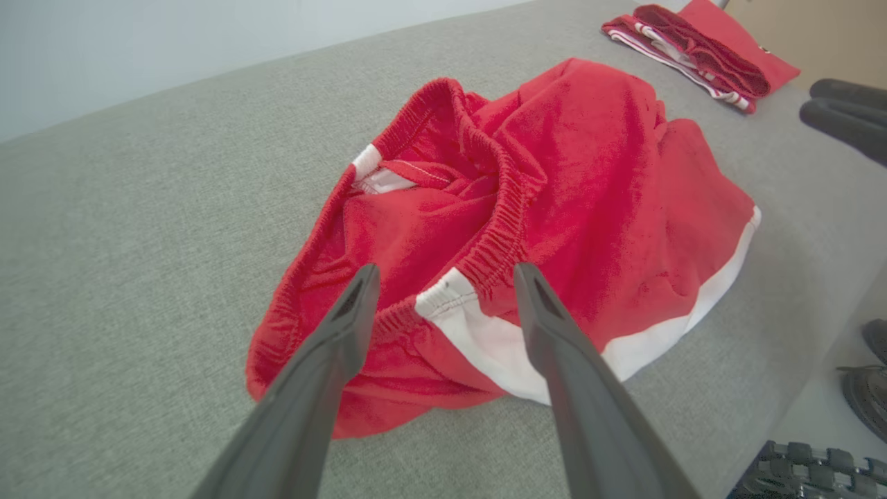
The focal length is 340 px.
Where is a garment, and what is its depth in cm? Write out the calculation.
Pixel: (588, 180)
Opposite edges: (465, 92), (521, 397)
Span in the image = √((521 - 465)² + (397 - 92)²) = 310 px
Physical span ≈ 16.5 cm
Distance = focal length × physical span / span in the image = 340 × 16.5 / 310 = 18.1 cm
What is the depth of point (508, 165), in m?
0.156
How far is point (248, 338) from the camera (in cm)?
16.2
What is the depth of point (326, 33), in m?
0.474
